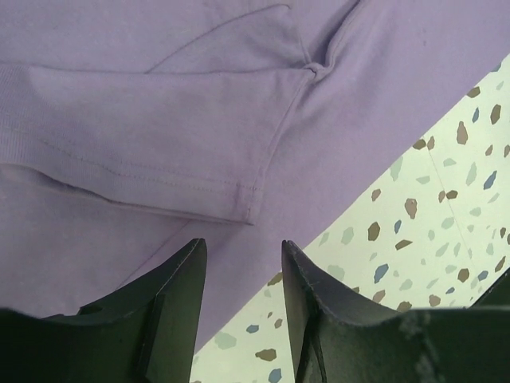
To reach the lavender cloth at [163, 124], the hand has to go left.
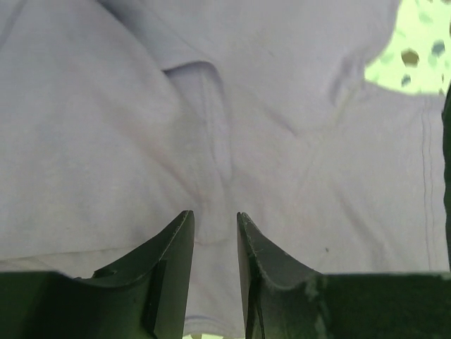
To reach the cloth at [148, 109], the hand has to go left.
